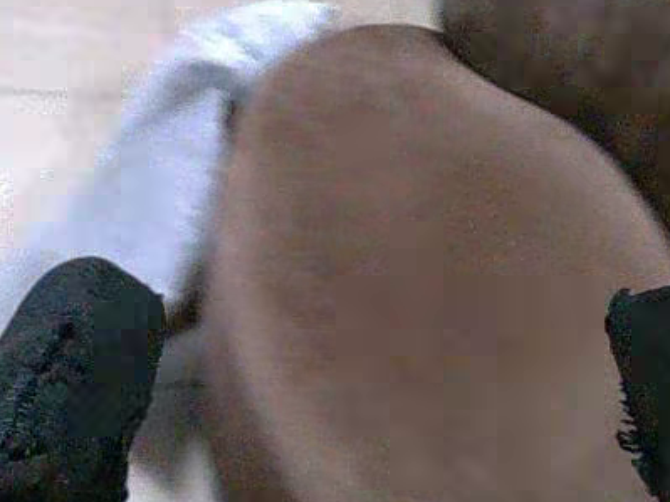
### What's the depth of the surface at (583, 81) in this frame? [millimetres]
Roughly 841 mm from the viewpoint.

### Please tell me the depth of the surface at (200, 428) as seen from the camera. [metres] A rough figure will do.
0.88 m, roughly.

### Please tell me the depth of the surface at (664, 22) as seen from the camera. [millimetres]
Roughly 769 mm.

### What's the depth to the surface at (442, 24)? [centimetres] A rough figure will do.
I'd say 88 cm.

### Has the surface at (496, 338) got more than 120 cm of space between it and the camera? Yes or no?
no

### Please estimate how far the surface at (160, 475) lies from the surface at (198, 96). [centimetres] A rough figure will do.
Around 46 cm.

